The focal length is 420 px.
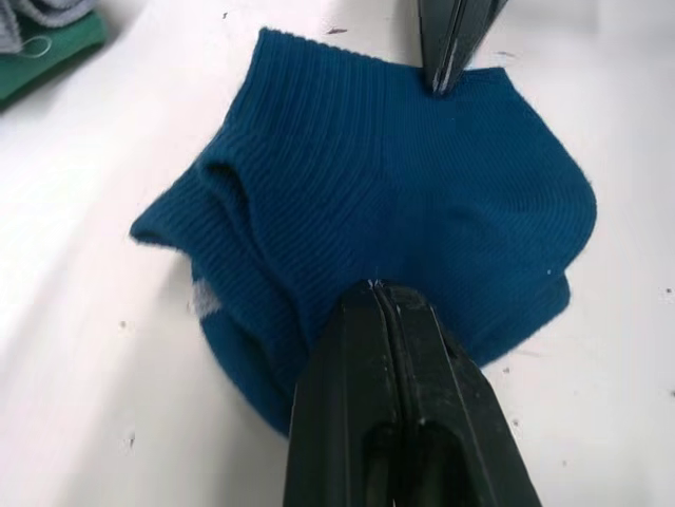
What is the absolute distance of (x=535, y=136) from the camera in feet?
0.374

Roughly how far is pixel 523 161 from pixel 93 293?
122 millimetres

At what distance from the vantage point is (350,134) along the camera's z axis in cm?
10.6

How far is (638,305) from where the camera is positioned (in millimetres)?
106

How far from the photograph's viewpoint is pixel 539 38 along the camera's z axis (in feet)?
0.474

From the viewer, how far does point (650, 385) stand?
99 millimetres

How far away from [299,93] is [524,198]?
6.2 cm

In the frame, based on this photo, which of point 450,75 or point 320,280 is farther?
point 450,75

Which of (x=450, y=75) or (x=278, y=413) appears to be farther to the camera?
(x=450, y=75)

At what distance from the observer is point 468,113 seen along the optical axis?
4.65 inches

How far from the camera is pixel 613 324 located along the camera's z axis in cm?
10.5

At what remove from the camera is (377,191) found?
0.102 meters

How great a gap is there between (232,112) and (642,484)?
0.124 meters

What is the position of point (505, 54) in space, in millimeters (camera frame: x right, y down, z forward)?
(58, -68, 141)

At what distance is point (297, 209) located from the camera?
91 mm

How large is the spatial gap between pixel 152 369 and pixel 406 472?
7.4 cm

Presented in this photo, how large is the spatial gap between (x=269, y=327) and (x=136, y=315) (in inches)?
1.90

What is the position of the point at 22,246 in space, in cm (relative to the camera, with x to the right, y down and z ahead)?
(-9.3, -0.2, 12.3)

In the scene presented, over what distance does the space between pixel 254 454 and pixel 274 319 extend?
33 millimetres

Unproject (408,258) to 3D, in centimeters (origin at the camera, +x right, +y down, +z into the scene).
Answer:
(1.7, 0.1, 9.7)
